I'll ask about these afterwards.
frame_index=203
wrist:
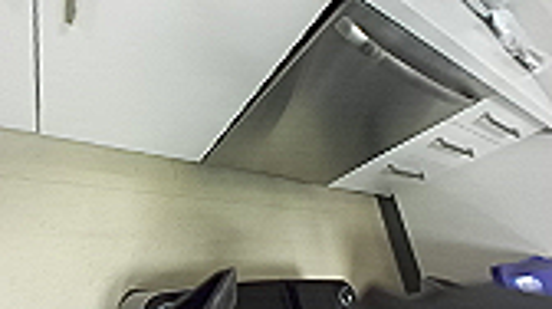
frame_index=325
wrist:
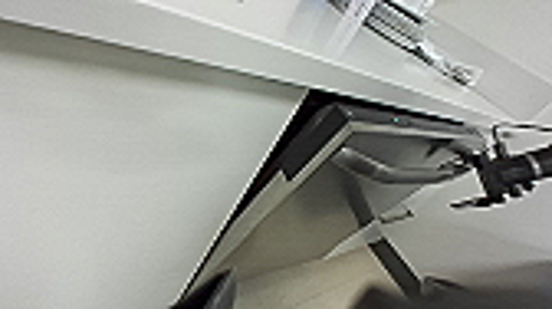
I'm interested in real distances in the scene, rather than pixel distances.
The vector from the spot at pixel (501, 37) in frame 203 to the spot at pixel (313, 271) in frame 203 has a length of 1134 millimetres.
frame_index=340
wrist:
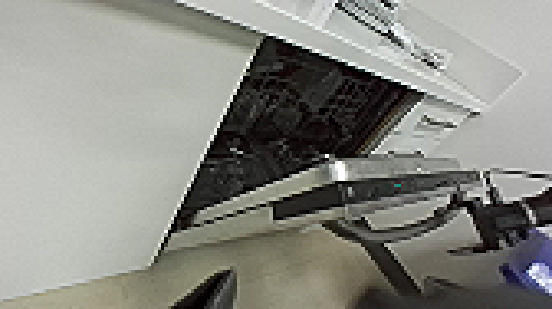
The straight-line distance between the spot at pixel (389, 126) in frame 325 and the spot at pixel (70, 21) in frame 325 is 410 millimetres.
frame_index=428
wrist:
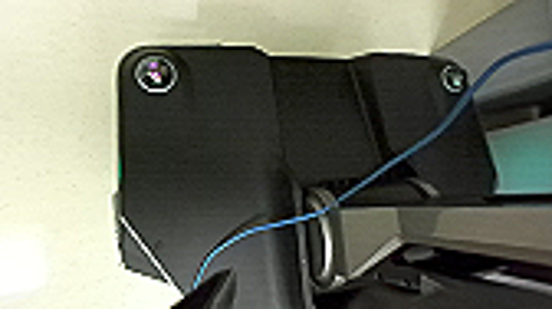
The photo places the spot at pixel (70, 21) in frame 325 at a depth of 182 millimetres.
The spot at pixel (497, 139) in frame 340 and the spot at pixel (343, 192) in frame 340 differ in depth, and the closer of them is the spot at pixel (343, 192) in frame 340.
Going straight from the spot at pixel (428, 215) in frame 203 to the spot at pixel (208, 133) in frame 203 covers 1140 millimetres.
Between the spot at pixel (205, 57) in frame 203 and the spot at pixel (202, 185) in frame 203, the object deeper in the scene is the spot at pixel (202, 185) in frame 203.
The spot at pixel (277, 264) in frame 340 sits 1229 millimetres from the camera.
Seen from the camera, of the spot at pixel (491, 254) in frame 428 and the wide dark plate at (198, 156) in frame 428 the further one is the wide dark plate at (198, 156) in frame 428.
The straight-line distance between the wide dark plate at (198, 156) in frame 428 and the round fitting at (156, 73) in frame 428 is 130 millimetres.
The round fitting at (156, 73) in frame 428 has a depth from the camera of 417 millimetres.
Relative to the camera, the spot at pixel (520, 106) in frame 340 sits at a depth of 1109 millimetres.
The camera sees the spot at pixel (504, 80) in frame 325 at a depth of 1163 millimetres.
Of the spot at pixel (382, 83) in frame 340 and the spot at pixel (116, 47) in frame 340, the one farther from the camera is the spot at pixel (382, 83) in frame 340.
